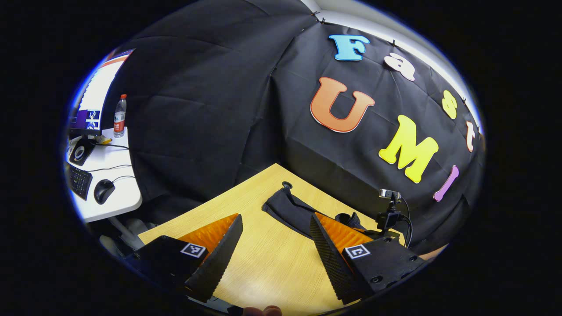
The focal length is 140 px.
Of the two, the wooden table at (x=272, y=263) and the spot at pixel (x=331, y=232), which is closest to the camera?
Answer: the spot at pixel (x=331, y=232)
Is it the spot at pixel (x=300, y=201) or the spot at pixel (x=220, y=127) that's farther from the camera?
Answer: the spot at pixel (x=220, y=127)
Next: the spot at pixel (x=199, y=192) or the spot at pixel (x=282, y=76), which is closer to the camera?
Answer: the spot at pixel (x=282, y=76)
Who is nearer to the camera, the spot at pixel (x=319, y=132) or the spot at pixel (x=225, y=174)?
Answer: the spot at pixel (x=319, y=132)
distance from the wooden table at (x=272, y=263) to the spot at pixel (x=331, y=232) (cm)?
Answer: 27.7 centimeters
